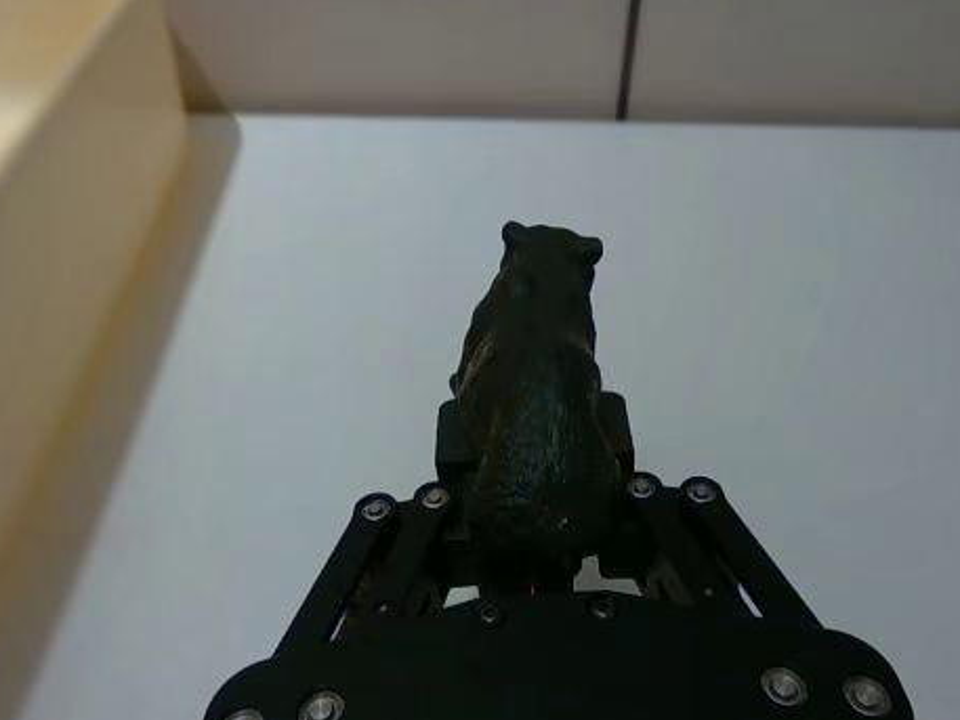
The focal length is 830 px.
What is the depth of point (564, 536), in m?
0.14
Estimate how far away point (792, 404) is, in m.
0.25
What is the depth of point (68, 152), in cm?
21.0
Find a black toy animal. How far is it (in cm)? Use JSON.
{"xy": [526, 383], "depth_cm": 15.4}
